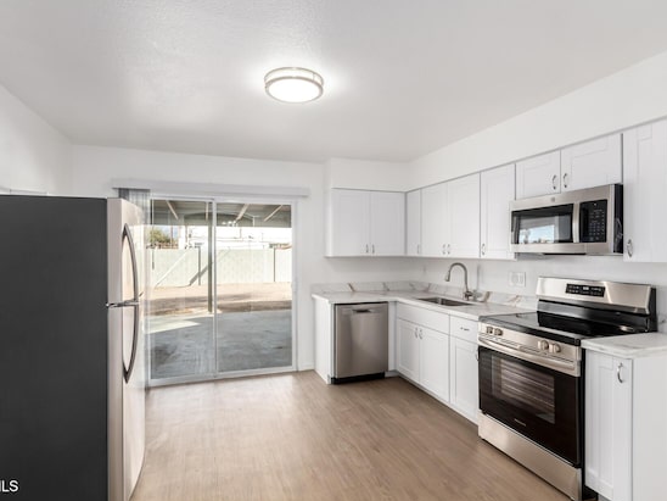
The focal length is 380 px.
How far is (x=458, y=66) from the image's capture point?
2240 millimetres

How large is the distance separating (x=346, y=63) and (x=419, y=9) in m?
0.57

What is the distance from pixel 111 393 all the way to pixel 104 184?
271 centimetres

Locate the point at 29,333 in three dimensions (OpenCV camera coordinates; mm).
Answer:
(-1471, 400, 1816)

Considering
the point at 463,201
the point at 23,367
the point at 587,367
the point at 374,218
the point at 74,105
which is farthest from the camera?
the point at 374,218

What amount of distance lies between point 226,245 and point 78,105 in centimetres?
200

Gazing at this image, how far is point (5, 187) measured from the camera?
96.6 inches

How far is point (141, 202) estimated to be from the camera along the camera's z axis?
3.95 metres

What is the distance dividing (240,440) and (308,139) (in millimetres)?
2665

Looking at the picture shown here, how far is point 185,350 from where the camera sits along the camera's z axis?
4.27m

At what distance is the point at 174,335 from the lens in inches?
166

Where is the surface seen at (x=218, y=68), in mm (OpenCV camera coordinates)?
(-675, -1061, 2226)

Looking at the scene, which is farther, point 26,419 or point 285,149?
point 285,149

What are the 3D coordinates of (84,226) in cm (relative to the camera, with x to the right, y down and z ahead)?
(-125, -12, 189)

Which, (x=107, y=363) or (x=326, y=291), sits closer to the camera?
(x=107, y=363)

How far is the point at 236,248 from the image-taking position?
440cm

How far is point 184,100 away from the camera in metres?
2.70

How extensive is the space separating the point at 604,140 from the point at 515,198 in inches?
30.5

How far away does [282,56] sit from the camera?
6.88 feet

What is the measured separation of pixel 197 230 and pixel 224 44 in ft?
8.65

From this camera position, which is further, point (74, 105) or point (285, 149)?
point (285, 149)

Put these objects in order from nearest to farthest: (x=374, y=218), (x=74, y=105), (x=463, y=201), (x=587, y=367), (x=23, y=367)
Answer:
(x=23, y=367) → (x=587, y=367) → (x=74, y=105) → (x=463, y=201) → (x=374, y=218)

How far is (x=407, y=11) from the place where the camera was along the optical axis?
5.67 ft
